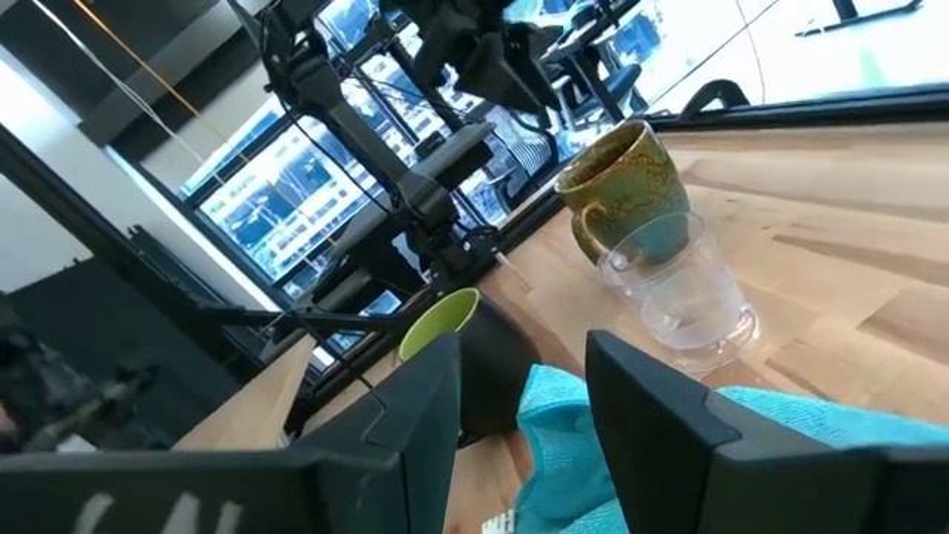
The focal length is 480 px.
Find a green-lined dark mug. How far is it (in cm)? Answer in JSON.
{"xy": [498, 355], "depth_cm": 37.8}
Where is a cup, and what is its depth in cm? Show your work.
Location: (668, 287)
Edge pixels: (640, 228), (722, 364)
Size in pixels = sqrt((722 - 640)^2 + (364 - 228)^2) = 159 px
Real size ≈ 11.2 cm
Depth = focal length * real size / size in pixels = 480 * 11.2 / 159 = 33.8 cm
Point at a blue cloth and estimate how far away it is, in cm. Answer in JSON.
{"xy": [568, 505], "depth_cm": 27.3}
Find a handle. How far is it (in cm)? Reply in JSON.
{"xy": [590, 246], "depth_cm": 40.8}
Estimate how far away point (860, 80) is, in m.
2.339
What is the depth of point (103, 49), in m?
3.264
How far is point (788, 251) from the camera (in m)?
0.357
